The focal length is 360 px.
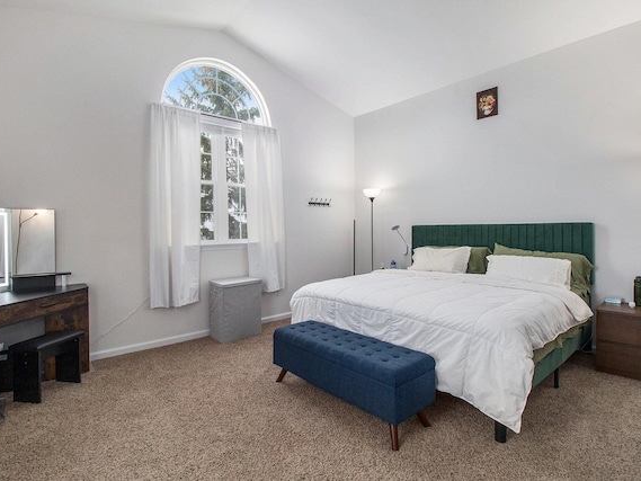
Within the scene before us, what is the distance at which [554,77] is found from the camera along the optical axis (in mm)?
3448

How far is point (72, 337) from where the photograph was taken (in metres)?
2.79

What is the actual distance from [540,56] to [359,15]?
1.85 m

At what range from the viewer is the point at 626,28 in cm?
303

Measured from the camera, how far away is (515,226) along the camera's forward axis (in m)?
3.75

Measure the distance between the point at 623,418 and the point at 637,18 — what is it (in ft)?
10.3

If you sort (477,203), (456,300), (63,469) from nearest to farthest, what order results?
(63,469) → (456,300) → (477,203)

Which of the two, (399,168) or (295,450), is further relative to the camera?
(399,168)

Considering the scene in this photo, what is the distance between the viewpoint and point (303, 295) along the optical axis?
318 centimetres

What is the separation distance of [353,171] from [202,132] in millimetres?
2347

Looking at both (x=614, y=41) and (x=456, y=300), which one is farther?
(x=614, y=41)

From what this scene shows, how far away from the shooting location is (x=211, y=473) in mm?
1747

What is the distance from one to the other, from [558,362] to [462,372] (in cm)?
100

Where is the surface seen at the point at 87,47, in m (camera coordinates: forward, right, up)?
(3.22, -2.08, 1.72)

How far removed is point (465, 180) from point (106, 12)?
4002 mm

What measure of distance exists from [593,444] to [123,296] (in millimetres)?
3750

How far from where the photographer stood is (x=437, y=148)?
175 inches

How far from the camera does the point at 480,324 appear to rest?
2.04m

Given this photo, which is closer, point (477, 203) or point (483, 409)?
point (483, 409)

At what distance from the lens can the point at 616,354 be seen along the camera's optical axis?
2793 mm

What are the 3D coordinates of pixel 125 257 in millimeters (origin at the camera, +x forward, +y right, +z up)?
(3455, -1867, -162)

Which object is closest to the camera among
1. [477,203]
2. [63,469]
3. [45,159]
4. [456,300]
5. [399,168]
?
[63,469]

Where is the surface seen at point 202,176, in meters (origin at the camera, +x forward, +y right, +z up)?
(4.01, -1.32, 0.72)
